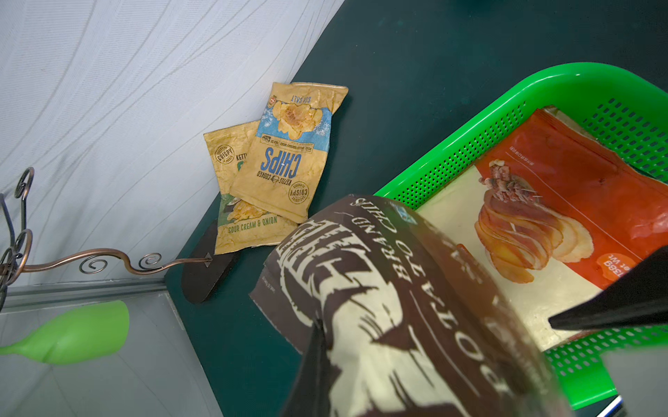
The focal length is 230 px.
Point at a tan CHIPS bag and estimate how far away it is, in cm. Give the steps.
Location: (277, 180)
Endpoints: (266, 210), (308, 83)
Span in pixels = sqrt((308 - 266)**2 + (210 - 83)**2) = 134 px
Physical span ~ 26.6 cm
Distance from the camera = focal length * physical span / span in pixels = 230 * 26.6 / 134 = 45.7 cm
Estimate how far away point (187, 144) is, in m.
0.48
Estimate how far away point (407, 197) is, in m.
0.34
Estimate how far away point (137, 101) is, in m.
0.39
